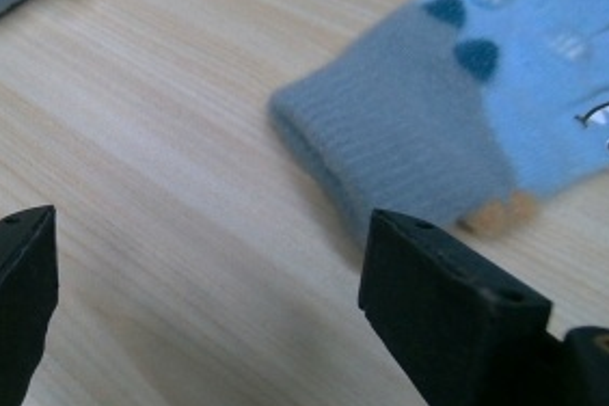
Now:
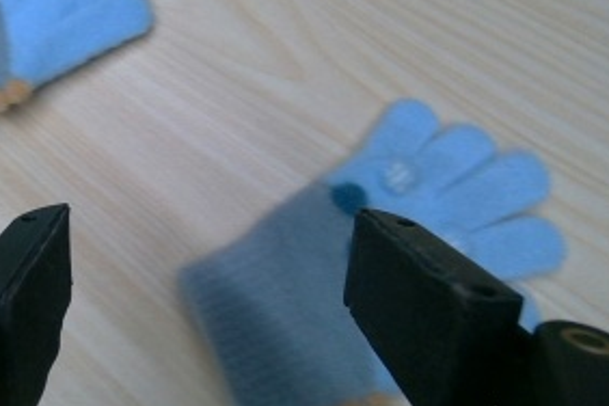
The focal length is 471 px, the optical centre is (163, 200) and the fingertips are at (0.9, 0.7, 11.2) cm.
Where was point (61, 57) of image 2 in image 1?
out of view
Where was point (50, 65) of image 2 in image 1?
out of view
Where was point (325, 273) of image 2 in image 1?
[428, 82]
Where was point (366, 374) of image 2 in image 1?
[505, 172]
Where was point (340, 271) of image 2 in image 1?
[447, 79]
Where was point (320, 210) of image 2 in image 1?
[417, 24]
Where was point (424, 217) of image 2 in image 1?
[526, 27]
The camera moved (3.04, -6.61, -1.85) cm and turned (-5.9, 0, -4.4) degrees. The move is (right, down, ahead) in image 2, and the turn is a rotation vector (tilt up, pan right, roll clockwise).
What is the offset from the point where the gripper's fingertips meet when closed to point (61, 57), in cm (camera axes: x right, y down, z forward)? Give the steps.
Match in image 1: out of view, so can't triangulate
Depth ≈ 18.4 cm
Right of the camera = (x − centre x) × depth / focal length = (61 − 163) × 18.4 / 471 = -4.0 cm
Down from the camera = (y − centre y) × depth / focal length = (57 − 200) × 18.4 / 471 = -5.6 cm
From the fingertips = (right, down, depth) − fingertips = (-4.0, -5.6, 18.4) − (0.9, 0.7, 11.2) = (-4.9, -6.3, 7.2) cm
Between the fingers? no
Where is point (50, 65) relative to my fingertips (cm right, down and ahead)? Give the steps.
Match in image 1: out of view, so can't triangulate
Depth ≈ 18.3 cm
Right of the camera = (x − centre x) × depth / focal length = (50 − 163) × 18.3 / 471 = -4.4 cm
Down from the camera = (y − centre y) × depth / focal length = (65 − 200) × 18.3 / 471 = -5.2 cm
From the fingertips = (right, down, depth) − fingertips = (-4.4, -5.2, 18.3) − (0.9, 0.7, 11.2) = (-5.3, -5.9, 7.1) cm
Between the fingers? no
